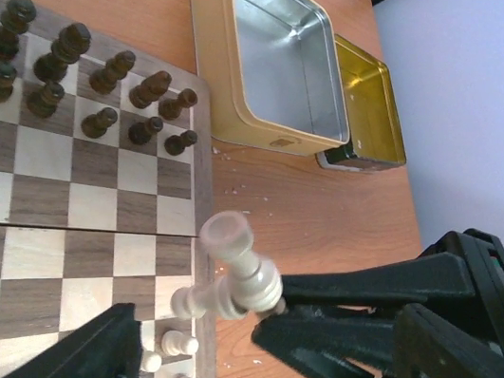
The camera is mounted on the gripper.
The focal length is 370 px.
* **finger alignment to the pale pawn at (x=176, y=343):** 60 mm to the left and 123 mm down
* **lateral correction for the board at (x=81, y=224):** left
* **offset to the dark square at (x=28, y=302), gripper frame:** 130 mm to the left, 67 mm down and 83 mm forward
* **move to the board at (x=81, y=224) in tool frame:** 115 mm to the left, 42 mm down and 126 mm forward
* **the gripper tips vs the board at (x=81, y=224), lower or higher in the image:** lower
